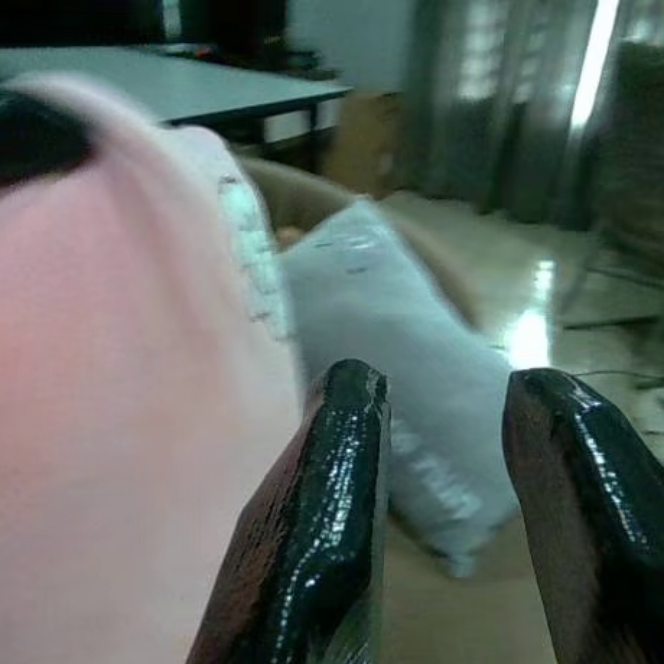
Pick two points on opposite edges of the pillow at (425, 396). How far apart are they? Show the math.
Actual size ≈ 38.6 cm
Endpoints: (319, 226), (503, 521)
Apparent size = √((503 - 319)² + (521 - 226)²) = 348 px
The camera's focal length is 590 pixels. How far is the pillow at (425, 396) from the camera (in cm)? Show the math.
Distance from the camera = focal length × actual size / apparent size = 590 × 38.6 / 348 = 65.4 cm
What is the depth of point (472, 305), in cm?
80.3
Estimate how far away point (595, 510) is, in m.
0.064
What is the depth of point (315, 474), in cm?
6.6
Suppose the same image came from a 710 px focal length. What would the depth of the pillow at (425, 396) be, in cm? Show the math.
Distance from the camera = focal length × actual size / apparent size = 710 × 38.6 / 348 = 78.8 cm
